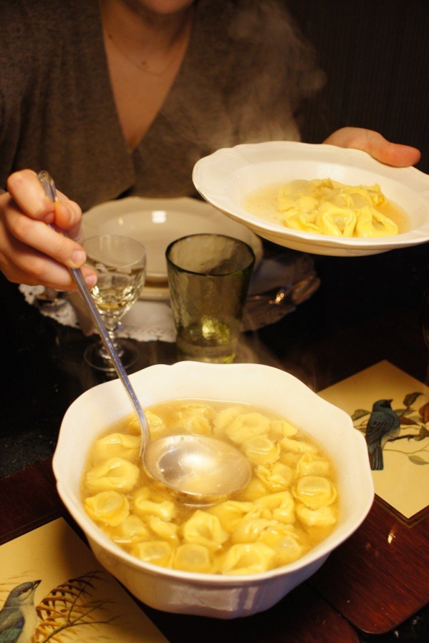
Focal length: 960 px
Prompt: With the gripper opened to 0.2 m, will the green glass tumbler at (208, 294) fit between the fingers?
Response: yes

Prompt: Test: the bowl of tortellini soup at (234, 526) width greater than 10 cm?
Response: yes

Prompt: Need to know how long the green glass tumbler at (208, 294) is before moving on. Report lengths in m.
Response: 0.123 m or so.

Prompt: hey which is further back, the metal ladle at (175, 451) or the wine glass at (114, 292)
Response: The wine glass is more distant.

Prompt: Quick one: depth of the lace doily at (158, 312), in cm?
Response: The depth is 99.9 cm.

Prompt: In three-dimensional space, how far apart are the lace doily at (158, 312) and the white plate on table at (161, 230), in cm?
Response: Around 15.7 cm.

